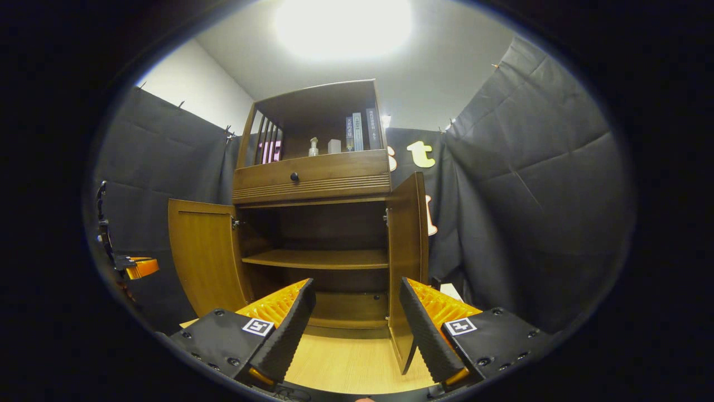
Operator: Which one is farther, camera-wise: pixel x=375, y=231 or pixel x=445, y=181?
Robot: pixel x=445, y=181
Operator: Pick the nearer of pixel x=266, y=177 and pixel x=428, y=116.
Robot: pixel x=266, y=177
Operator: What's the camera-distance offset of pixel x=440, y=94 beyond pixel x=464, y=248, in inches? Round it. Leave out the unit.
Robot: 17
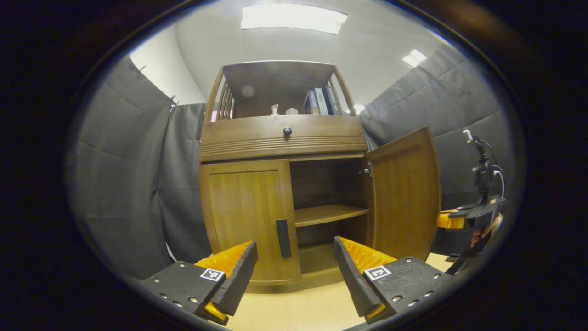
Operator: Which one is farther, camera-wise: pixel x=338, y=148 or pixel x=347, y=182?
Robot: pixel x=347, y=182
Operator: Pick the nearer of pixel x=354, y=137 and pixel x=184, y=136.
Robot: pixel x=354, y=137
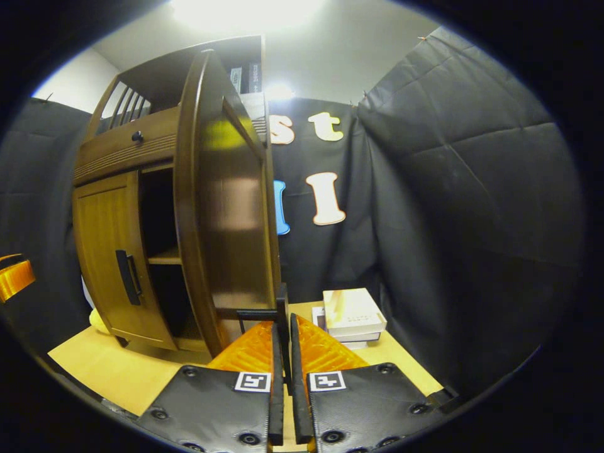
Operator: Pick the nearer of pixel x=269, y=319 and pixel x=294, y=193.
Robot: pixel x=269, y=319
